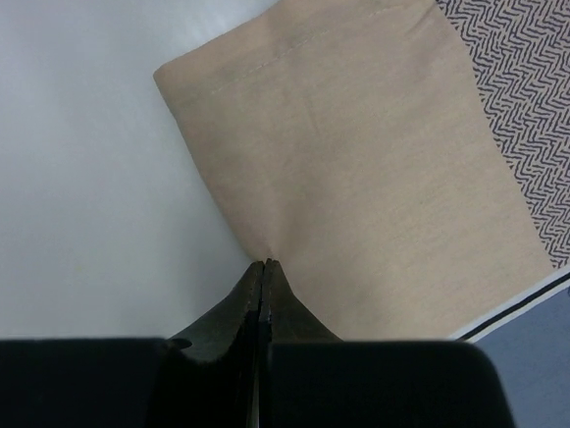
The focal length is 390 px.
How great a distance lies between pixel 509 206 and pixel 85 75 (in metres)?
0.17

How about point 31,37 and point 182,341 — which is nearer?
point 182,341

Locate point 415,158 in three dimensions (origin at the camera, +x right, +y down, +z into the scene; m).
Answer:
(0.049, -0.021, 0.146)

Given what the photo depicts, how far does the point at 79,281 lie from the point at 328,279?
0.311ft

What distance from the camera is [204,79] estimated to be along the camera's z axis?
0.14 m

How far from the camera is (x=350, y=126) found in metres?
0.14

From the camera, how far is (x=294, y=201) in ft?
0.48

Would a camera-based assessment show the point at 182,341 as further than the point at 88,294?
No

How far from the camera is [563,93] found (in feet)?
0.48

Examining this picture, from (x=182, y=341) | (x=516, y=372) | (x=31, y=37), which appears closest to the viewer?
(x=182, y=341)

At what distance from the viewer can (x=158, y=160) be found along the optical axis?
0.14 meters

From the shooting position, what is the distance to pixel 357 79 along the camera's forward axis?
14.1 centimetres

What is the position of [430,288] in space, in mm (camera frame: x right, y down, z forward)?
(57, 29, 154)

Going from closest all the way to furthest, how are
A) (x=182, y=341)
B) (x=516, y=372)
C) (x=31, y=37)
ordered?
(x=182, y=341) → (x=31, y=37) → (x=516, y=372)

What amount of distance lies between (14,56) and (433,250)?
17.2cm

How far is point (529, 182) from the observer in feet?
0.49

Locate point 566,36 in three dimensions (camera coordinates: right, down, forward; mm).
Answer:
(103, -65, 143)

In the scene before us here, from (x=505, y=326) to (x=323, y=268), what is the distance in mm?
80

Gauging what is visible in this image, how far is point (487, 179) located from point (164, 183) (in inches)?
4.82

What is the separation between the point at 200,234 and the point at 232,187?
0.068ft

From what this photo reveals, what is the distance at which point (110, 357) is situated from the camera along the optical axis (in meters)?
0.03

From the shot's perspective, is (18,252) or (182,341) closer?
(182,341)

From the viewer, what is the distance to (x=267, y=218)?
0.477 ft
